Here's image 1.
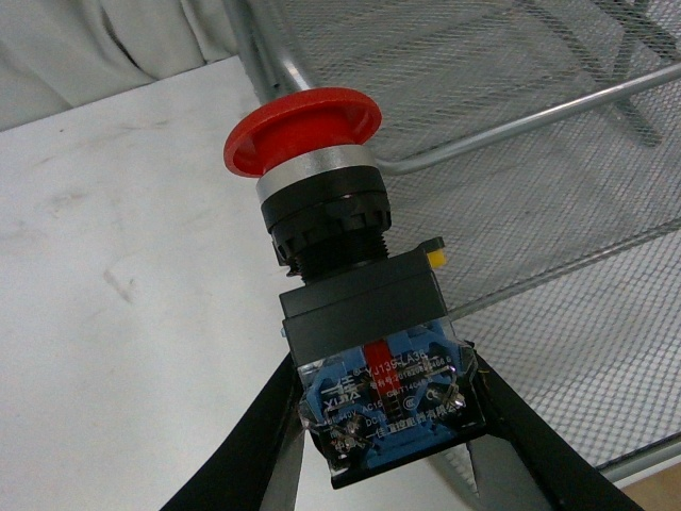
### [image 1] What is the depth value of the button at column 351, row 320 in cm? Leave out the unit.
8

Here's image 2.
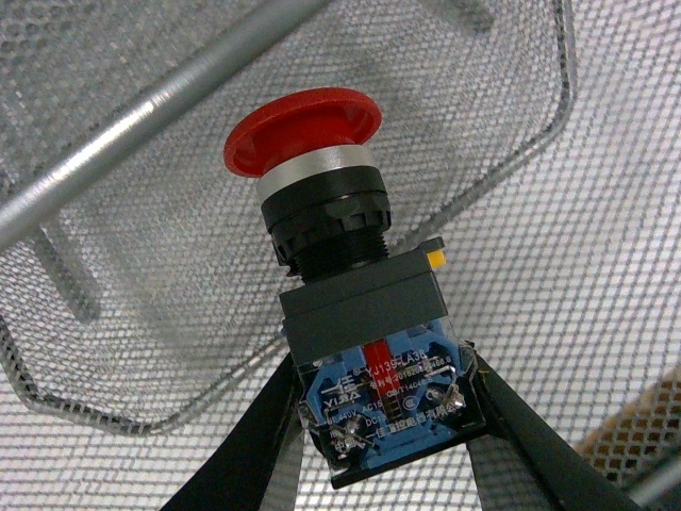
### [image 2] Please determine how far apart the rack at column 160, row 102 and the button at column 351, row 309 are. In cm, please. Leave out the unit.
5

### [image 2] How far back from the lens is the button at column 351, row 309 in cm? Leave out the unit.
8

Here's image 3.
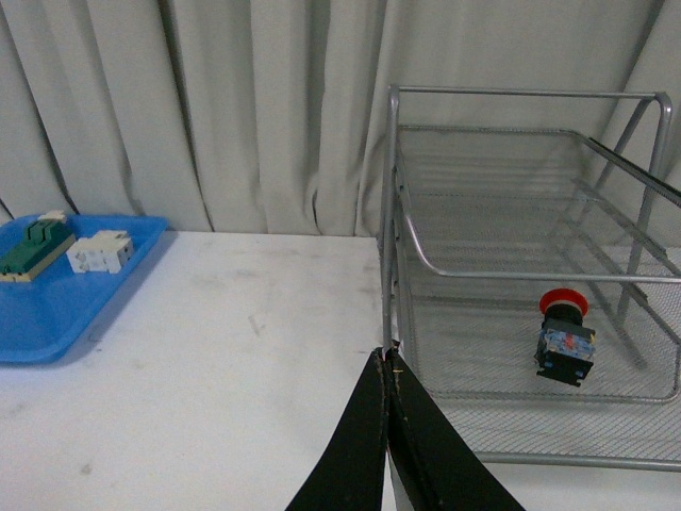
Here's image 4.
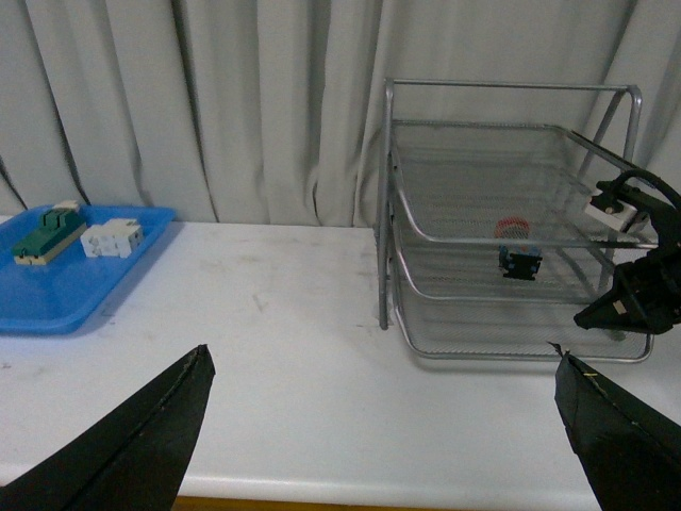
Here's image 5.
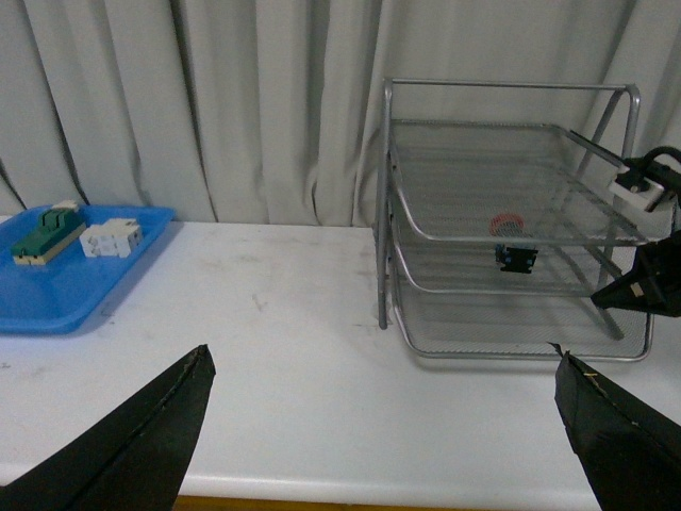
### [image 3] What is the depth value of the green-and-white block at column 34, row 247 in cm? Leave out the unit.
62

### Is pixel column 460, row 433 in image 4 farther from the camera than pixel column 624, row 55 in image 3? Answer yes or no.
No

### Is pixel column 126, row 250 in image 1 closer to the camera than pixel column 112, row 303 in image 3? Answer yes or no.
Yes

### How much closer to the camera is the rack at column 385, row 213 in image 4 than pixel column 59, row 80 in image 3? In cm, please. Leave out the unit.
8

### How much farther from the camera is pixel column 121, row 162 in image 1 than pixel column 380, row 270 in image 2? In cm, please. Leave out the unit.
31

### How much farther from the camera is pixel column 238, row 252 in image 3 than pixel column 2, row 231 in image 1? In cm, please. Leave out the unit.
30

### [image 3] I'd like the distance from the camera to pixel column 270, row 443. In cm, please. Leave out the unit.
38

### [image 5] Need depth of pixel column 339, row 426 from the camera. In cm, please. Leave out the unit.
39

